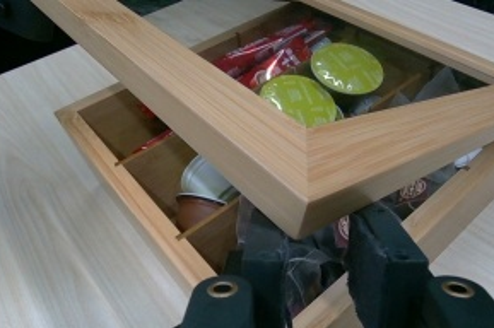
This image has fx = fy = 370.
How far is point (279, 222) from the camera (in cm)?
8.5
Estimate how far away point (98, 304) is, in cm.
24.2
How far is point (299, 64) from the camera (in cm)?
27.1
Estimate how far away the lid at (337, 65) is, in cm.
26.0
